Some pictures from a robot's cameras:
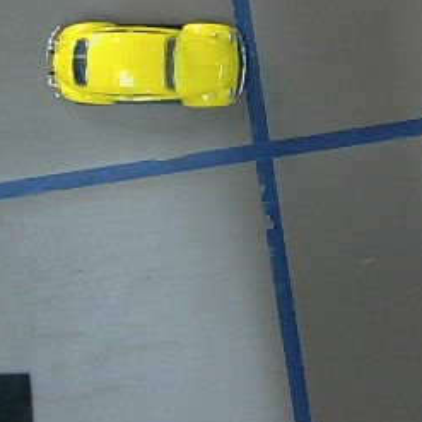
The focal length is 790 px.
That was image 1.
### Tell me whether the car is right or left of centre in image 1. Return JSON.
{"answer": "left"}

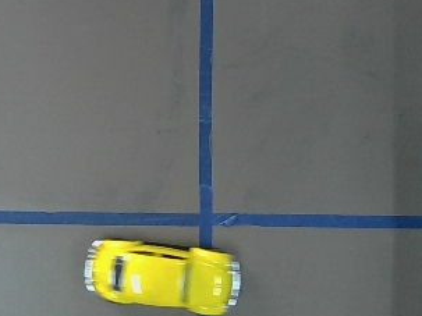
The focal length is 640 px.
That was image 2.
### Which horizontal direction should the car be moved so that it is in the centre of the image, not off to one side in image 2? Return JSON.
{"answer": "right"}

